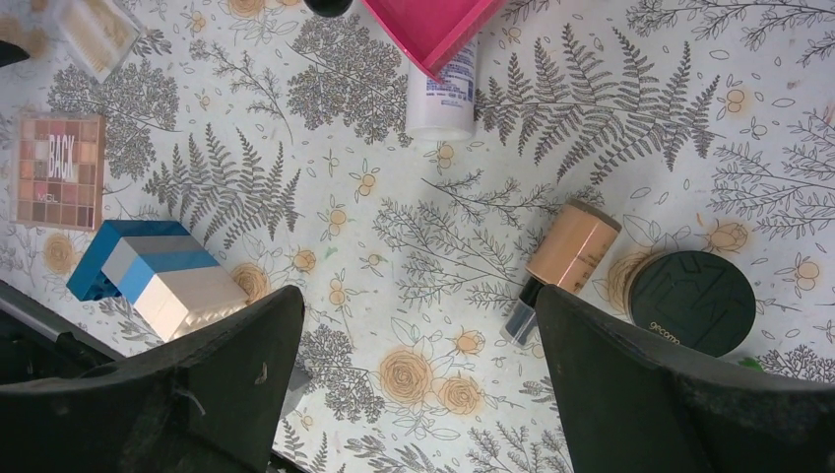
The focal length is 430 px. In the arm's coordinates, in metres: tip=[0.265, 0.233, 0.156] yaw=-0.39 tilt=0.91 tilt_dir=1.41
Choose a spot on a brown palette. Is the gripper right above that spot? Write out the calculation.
Brown palette: at (59, 171)
Where the gripper would land: (483, 267)
Error right in the image ≈ -0.393 m
Error up in the image ≈ 0.085 m
Image right, in the arm's axes = (cos(yaw), sin(yaw)) = (cos(-0.39), sin(-0.39)) = (0.925, -0.380)
Image up, in the arm's axes = (-sin(yaw), cos(yaw)) = (0.380, 0.925)
Move = error right × image right + error up × image up = -0.393 × (0.925, -0.380) + 0.085 × (0.380, 0.925) = (-0.331, 0.228) m
New position = tip + move = (0.265, 0.233) + (-0.331, 0.228) = (-0.066, 0.461) m
Length of the move = √((-0.331)² + 0.228²) = 0.402 m
Lined up (within 0.02 m)? 0.402 ≥ 0.02, so no
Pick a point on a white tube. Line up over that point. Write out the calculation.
White tube: at (439, 102)
Where the gripper would land: (483, 267)
Error right in the image ≈ -0.019 m
Error up in the image ≈ 0.102 m
Image right, in the arm's axes = (cos(yaw), sin(yaw)) = (cos(-0.39), sin(-0.39)) = (0.925, -0.380)
Image up, in the arm's axes = (-sin(yaw), cos(yaw)) = (0.380, 0.925)
Move = error right × image right + error up × image up = -0.019 × (0.925, -0.380) + 0.102 × (0.380, 0.925) = (0.021, 0.102) m
New position = tip + move = (0.265, 0.233) + (0.021, 0.102) = (0.286, 0.335) m
Length of the move = √(0.021² + 0.102²) = 0.104 m
Lined up already (within 0.02 m)? 0.104 ≥ 0.02, so no
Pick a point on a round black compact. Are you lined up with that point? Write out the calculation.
Round black compact: at (691, 303)
Where the gripper would land: (483, 267)
Error right in the image ≈ 0.120 m
Error up in the image ≈ -0.016 m
Image right, in the arm's axes = (cos(yaw), sin(yaw)) = (cos(-0.39), sin(-0.39)) = (0.925, -0.380)
Image up, in the arm's axes = (-sin(yaw), cos(yaw)) = (0.380, 0.925)
Move = error right × image right + error up × image up = 0.120 × (0.925, -0.380) + (-0.016) × (0.380, 0.925) = (0.105, -0.060) m
New position = tip + move = (0.265, 0.233) + (0.105, -0.060) = (0.370, 0.173) m
Length of the move = √(0.105² + (-0.060)²) = 0.121 m
Lined up (within 0.02 m)? 0.121 ≥ 0.02, so no
